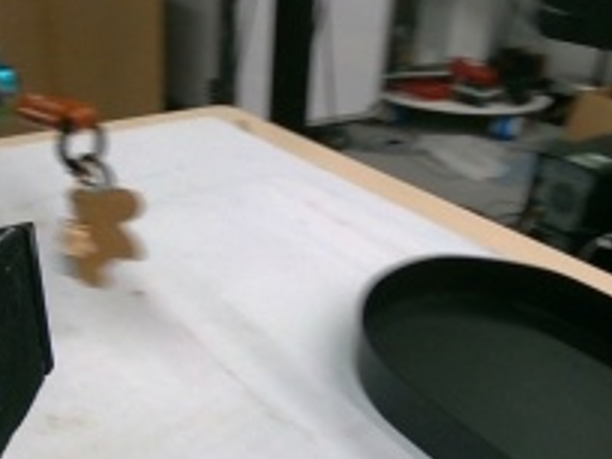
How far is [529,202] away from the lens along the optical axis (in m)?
1.779

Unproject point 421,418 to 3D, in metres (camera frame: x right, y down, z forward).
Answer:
(0.052, 0.085, 0.296)

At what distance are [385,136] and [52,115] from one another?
2.589m

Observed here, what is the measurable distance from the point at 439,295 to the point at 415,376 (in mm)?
84

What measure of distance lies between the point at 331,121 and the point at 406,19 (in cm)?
78.7

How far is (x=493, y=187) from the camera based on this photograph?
2392 mm

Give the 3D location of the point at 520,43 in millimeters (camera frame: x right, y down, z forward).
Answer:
(1106, -962, 3390)

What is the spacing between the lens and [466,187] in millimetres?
2375

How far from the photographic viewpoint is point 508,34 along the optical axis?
338.1 centimetres

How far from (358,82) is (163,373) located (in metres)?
2.466

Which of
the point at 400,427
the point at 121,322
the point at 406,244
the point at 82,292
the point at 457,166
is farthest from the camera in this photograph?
the point at 457,166

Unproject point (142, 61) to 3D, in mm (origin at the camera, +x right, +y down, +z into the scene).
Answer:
(-500, -515, 1972)

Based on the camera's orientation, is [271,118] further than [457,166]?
No

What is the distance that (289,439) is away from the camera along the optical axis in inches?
11.92

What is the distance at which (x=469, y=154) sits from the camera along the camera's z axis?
8.881 feet

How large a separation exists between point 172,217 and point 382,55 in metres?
2.351

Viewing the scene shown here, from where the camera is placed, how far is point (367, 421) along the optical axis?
12.52 inches

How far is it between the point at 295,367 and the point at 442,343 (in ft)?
0.293

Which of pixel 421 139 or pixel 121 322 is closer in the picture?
pixel 121 322

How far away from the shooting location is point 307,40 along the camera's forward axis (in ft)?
4.800

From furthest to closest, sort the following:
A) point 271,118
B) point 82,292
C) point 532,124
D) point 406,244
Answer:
1. point 532,124
2. point 271,118
3. point 406,244
4. point 82,292

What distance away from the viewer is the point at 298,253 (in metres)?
0.466
